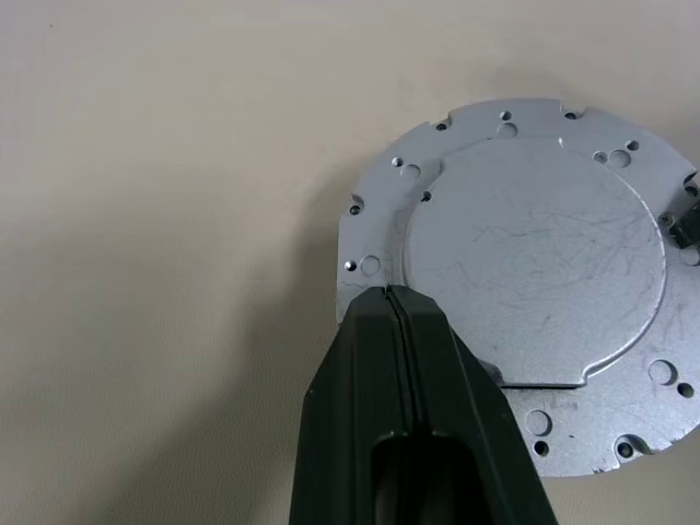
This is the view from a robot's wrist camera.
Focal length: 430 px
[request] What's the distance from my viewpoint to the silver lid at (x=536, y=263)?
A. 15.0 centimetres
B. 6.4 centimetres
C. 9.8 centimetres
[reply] C
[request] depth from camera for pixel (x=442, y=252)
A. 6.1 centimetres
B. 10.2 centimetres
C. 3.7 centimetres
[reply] B
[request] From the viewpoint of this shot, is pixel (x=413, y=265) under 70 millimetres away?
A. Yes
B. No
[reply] B
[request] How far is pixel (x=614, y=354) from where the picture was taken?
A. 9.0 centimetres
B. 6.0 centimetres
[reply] A
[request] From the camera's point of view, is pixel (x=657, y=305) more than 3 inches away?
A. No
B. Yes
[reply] B
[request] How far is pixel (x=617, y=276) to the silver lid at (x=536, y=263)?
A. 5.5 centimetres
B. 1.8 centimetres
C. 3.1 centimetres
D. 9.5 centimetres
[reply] B
